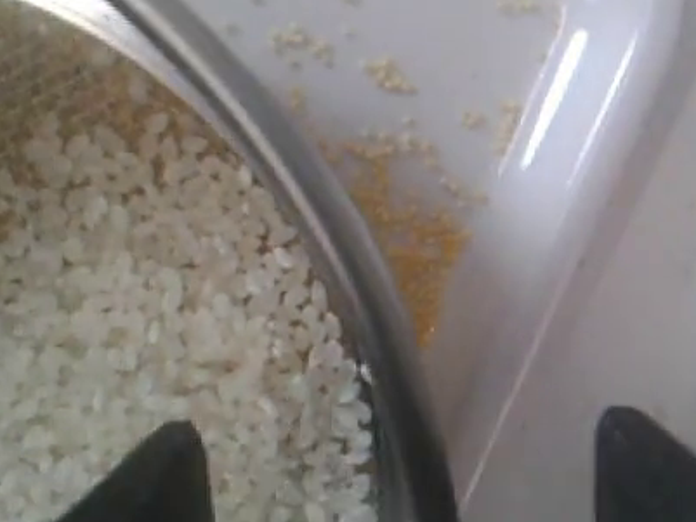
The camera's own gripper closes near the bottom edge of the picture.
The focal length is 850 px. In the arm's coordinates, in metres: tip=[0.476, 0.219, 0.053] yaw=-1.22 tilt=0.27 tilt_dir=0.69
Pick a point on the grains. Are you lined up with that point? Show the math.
Grains: pixel (92, 378)
Going straight down, the gripper lands at: (403, 443)
Gap right in the picture ≈ -0.055 m
Gap up in the picture ≈ 0.007 m
Picture right, in the arm's axes = (cos(yaw), sin(yaw)) = (cos(-1.22), sin(-1.22)) = (0.344, -0.939)
Picture up, in the arm's axes = (-sin(yaw), cos(yaw)) = (0.939, 0.344)
Move = gap right · picture right + gap up · picture up = -0.055 · (0.344, -0.939) + 0.007 · (0.939, 0.344) = (-0.012, 0.054) m
Target = tip + move = (0.476, 0.219) + (-0.012, 0.054) = (0.464, 0.273) m
Distance to move = √((-0.012)² + 0.054²) = 0.055 m
Lined up (within 0.02 m)? 0.055 ≥ 0.02, so no
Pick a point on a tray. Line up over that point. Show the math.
Tray: pixel (594, 68)
Going straight down, the gripper lands at: (403, 443)
Gap right in the picture ≈ 0.031 m
Gap up in the picture ≈ 0.063 m
Picture right, in the arm's axes = (cos(yaw), sin(yaw)) = (cos(-1.22), sin(-1.22)) = (0.344, -0.939)
Picture up, in the arm's axes = (-sin(yaw), cos(yaw)) = (0.939, 0.344)
Move = gap right · picture right + gap up · picture up = 0.031 · (0.344, -0.939) + 0.063 · (0.939, 0.344) = (0.070, -0.007) m
Target = tip + move = (0.476, 0.219) + (0.070, -0.007) = (0.546, 0.212) m
Distance to move = √(0.070² + (-0.007)²) = 0.070 m
Lined up already (within 0.02 m)? 0.070 ≥ 0.02, so no
